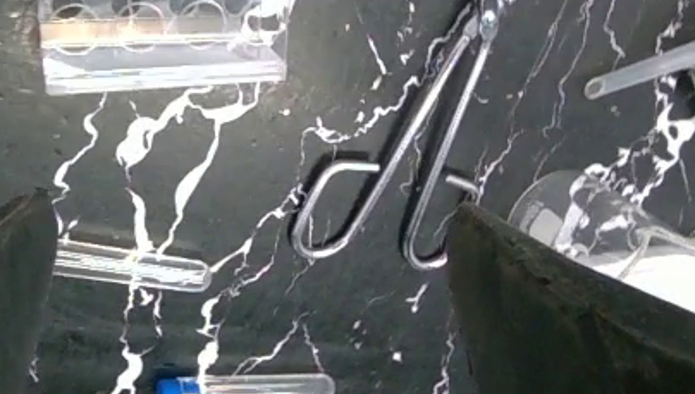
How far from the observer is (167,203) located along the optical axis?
0.283m

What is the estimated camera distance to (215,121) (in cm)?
27.4

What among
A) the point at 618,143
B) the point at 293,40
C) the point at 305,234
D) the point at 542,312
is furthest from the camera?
the point at 618,143

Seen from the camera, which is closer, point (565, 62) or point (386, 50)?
point (386, 50)

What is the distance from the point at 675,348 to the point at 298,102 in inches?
8.48

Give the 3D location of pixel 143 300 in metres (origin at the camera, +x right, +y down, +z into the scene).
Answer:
(-0.083, 0.042, 0.301)

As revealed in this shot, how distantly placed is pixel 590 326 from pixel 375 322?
0.272 metres

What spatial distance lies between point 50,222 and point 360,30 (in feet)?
0.531

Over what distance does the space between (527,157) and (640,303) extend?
0.252 metres

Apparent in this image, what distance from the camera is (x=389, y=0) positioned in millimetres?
278

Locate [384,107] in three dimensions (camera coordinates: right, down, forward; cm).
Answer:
(1.4, -3.6, 30.1)

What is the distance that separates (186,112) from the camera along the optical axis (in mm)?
267

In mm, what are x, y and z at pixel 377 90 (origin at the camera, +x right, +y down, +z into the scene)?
(11, -42, 296)

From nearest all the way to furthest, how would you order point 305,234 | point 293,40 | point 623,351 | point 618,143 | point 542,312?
point 623,351 → point 542,312 → point 293,40 → point 305,234 → point 618,143

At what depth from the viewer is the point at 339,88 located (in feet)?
0.945

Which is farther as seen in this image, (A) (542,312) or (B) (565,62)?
(B) (565,62)

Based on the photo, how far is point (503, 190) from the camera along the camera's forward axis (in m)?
0.350

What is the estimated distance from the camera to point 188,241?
0.295 meters

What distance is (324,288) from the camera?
0.337 m

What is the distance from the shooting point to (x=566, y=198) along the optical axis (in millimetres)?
368

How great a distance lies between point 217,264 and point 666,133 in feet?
0.736

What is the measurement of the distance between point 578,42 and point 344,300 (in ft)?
0.497

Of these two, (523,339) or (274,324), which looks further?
(274,324)
